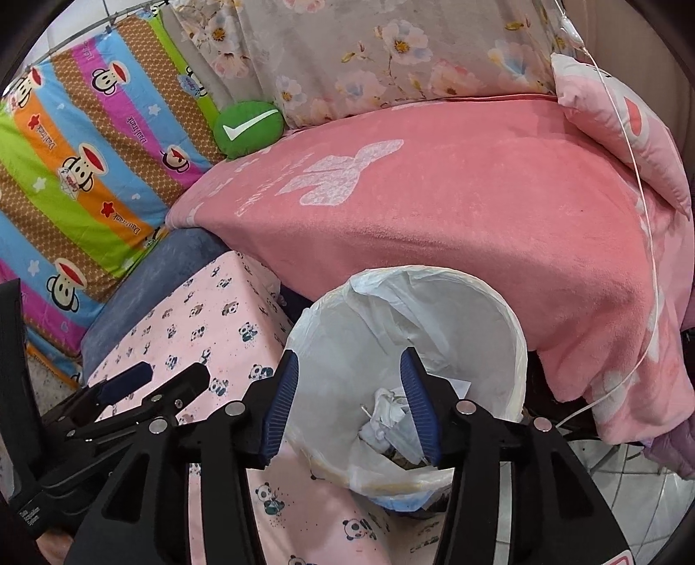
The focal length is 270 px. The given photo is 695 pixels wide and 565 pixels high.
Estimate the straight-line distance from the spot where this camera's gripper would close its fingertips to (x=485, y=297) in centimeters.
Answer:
18.9

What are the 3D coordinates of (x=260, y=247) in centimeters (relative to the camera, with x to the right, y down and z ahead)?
(-20.7, -10.7, 60.1)

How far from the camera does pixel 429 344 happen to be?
37.8 cm

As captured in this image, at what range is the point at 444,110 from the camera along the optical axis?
59.3 centimetres

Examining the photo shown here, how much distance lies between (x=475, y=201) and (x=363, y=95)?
80.1 cm

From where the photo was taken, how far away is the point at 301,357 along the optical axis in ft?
0.96

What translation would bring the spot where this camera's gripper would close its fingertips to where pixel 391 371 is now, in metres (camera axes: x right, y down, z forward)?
(0.071, 0.099, 0.320)

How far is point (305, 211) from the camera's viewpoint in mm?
447

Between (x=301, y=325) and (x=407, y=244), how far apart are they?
16.9 centimetres

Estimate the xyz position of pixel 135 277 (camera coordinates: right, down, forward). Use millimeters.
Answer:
(-854, -62, 826)

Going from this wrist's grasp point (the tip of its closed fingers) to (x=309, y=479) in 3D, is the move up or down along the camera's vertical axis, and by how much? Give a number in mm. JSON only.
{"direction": "down", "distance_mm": 131}

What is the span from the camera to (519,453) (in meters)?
0.06

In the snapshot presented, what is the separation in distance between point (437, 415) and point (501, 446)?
0.95 inches

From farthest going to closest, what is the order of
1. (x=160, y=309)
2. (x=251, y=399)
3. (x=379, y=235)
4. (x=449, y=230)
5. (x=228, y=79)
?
1. (x=228, y=79)
2. (x=160, y=309)
3. (x=379, y=235)
4. (x=449, y=230)
5. (x=251, y=399)

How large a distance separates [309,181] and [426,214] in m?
0.30

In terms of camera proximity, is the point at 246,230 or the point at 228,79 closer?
the point at 246,230

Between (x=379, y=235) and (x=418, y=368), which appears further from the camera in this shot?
(x=379, y=235)

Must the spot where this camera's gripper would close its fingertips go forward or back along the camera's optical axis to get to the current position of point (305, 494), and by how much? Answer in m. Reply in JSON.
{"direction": "forward", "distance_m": 0.060}

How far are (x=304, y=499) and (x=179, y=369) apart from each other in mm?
296

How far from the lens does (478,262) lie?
0.949ft

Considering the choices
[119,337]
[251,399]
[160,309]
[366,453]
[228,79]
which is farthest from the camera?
[228,79]

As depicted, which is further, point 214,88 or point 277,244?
point 214,88

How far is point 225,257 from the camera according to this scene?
0.55m

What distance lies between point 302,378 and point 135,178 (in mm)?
1118

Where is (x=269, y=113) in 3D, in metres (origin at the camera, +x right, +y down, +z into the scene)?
(-0.379, -0.851, 1.030)

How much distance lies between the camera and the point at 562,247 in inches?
8.76

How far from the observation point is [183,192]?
3.292 feet
